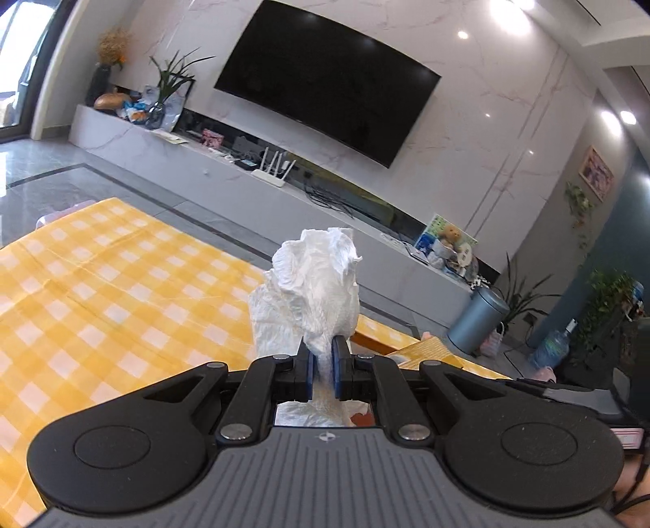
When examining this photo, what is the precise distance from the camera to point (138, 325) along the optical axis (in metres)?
0.33

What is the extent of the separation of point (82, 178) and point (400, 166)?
195.3 cm

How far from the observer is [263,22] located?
1.35 metres

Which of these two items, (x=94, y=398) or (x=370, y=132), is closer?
(x=94, y=398)

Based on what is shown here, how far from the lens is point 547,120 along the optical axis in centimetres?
155.9

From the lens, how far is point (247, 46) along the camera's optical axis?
1428 millimetres

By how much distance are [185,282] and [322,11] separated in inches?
75.70

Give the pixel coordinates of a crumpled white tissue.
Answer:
(311, 291)

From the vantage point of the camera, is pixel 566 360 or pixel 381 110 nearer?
pixel 381 110

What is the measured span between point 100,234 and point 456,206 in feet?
6.47

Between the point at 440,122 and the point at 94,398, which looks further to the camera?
the point at 440,122

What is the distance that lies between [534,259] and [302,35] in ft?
7.56

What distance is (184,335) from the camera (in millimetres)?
360

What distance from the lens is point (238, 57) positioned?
4.785 ft

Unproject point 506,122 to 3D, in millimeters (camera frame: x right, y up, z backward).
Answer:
(1216, 1009, -1616)

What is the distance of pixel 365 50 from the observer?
1418 millimetres

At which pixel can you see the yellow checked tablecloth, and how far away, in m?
[102, 284], 0.341 m

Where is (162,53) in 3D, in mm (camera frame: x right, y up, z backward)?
(-1167, 1546, -1494)

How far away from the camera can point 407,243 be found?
1.99m
